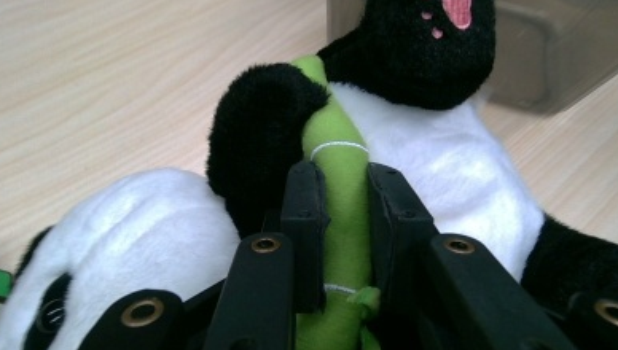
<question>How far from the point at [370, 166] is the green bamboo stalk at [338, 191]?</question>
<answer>approx 0.6 inches</answer>
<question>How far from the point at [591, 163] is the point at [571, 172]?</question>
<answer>approx 0.8 inches</answer>
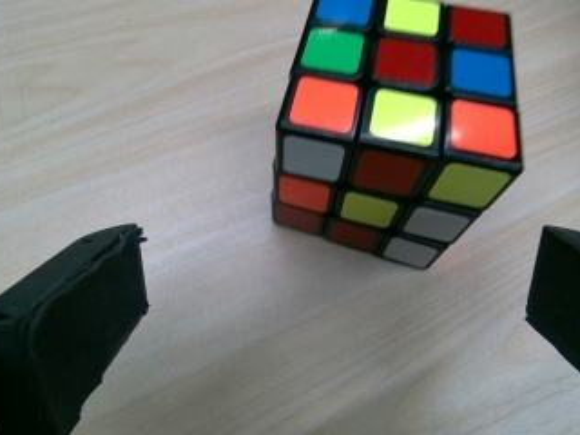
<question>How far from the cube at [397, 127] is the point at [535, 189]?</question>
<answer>approx 3.6 inches</answer>
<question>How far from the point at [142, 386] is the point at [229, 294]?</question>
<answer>approx 1.5 inches</answer>
